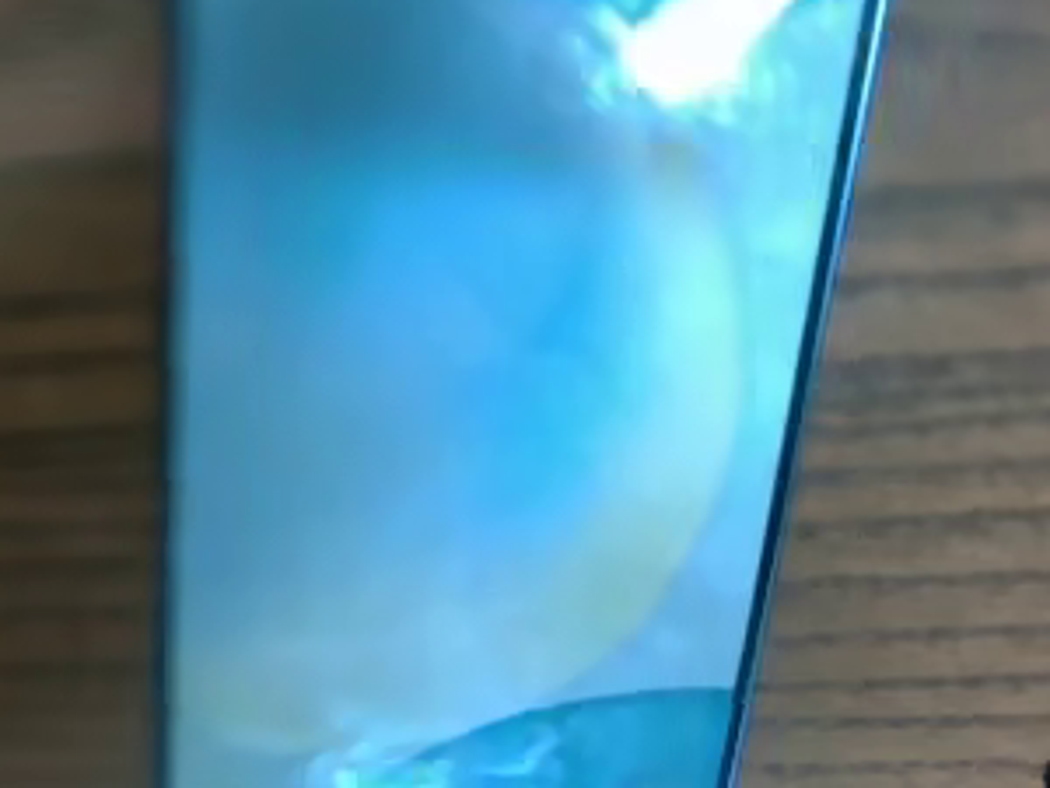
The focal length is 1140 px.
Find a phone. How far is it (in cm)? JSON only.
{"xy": [526, 12], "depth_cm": 11.5}
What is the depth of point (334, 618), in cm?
13.6
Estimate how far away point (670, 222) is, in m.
0.12
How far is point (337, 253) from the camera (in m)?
0.12
